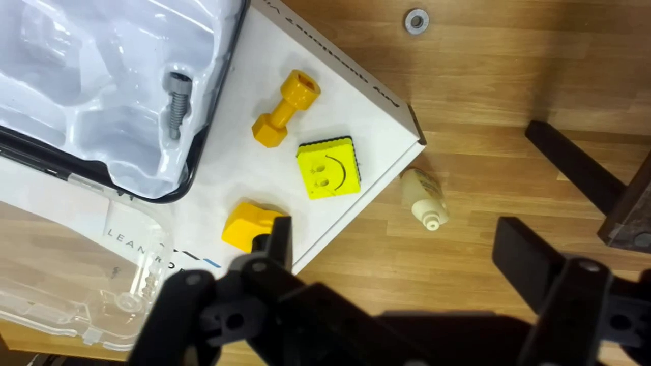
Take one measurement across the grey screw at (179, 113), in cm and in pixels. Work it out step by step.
Physical span: about 5.0 cm
Endpoints: (179, 137), (180, 74)
Span in pixels = sqrt((180 - 179)^2 + (137 - 74)^2) = 63 px
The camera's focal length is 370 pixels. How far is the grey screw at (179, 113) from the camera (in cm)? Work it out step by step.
Depth = focal length * physical span / span in pixels = 370 * 5.0 / 63 = 29.4 cm
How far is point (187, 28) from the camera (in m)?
0.265
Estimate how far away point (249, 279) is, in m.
0.109
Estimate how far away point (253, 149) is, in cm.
35.5
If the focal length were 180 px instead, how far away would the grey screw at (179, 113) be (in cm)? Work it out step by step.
Depth = focal length * physical span / span in pixels = 180 * 5.0 / 63 = 14.3 cm
